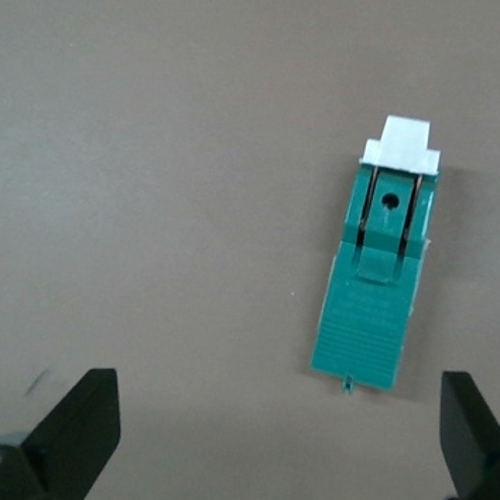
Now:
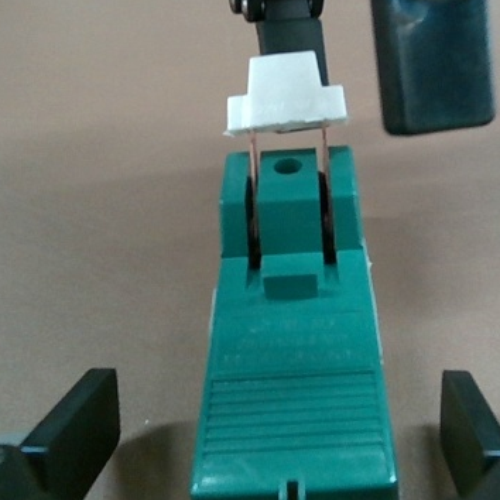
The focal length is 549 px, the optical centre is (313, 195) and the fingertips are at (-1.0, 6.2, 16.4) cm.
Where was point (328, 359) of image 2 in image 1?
[380, 325]
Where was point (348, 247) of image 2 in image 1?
[412, 256]
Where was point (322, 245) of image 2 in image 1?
[398, 249]
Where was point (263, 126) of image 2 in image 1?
[384, 166]
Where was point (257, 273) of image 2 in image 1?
[359, 256]
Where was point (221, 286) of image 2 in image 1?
[338, 259]
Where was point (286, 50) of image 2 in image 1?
[413, 116]
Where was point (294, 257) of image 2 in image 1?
[380, 253]
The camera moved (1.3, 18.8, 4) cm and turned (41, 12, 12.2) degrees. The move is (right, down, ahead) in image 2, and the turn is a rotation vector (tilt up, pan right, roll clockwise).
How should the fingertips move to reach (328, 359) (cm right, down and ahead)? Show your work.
In image 1: (380, 325)
Lens distortion: small
Without the rotation = (380, 325) rotated by (-41, -12, -12.2) degrees = (368, 927)
Shift in y = 927 - 359 = 568 px
Pixels from centre = 927 - 195 = 732 px
Depth = (focal length * move down - pixels from centre * move ahead) / shift = (549 * 18.8 - 732 * 4) / 568 = (10321.2 - 2928) / 568 = 7393.2 / 568 = 13.0 cm
Right of the camera = (x - centre x) * depth / focal length = (328 - 313) * 13.0 / 549 = 0.4 cm
Down from the camera = (y - centre y) * depth / focal length = (359 - 195) * 13.0 / 549 = 3.9 cm
Offset = (right, down, depth) - fingertips = (0.4, 3.9, 13.0) - (-1.0, 6.2, 16.4) = (1.4, -2.3, -3.4) cm
Between the fingers? no
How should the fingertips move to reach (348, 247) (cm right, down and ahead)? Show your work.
In image 1: (412, 256)
Lens distortion: small
Without the rotation = (412, 256) rotated by (-41, -12, -12.2) degrees = (379, 754)
Shift in y = 754 - 247 = 507 px
Pixels from centre = 754 - 195 = 559 px
Depth = (focal length * move down - pixels from centre * move ahead) / shift = (549 * 18.8 - 559 * 4) / 507 = (10321.2 - 2236) / 507 = 8085.2 / 507 = 15.9 cm
Right of the camera = (x - centre x) * depth / focal length = (348 - 313) * 15.9 / 549 = 1.0 cm
Down from the camera = (y - centre y) * depth / focal length = (247 - 195) * 15.9 / 549 = 1.5 cm
Offset = (right, down, depth) - fingertips = (1.0, 1.5, 15.9) - (-1.0, 6.2, 16.4) = (2.0, -4.7, -0.5) cm
Between the fingers? no
